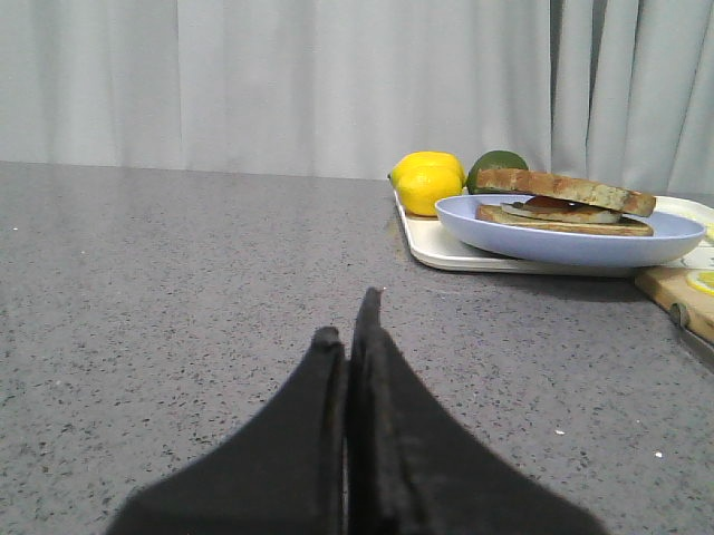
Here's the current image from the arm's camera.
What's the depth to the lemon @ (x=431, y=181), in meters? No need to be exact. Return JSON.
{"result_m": 0.58}
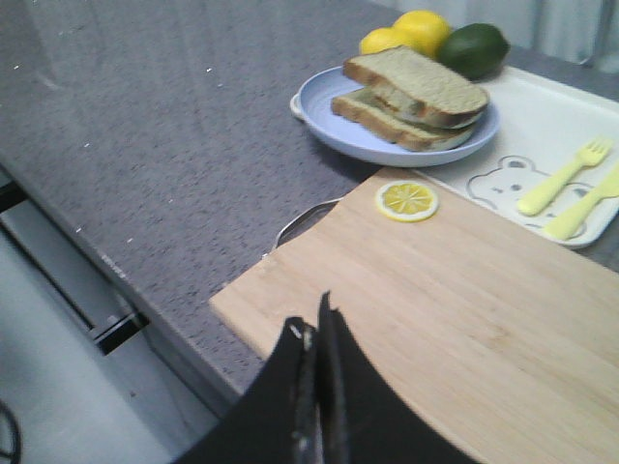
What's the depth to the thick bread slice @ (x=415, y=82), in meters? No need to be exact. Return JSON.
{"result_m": 0.50}
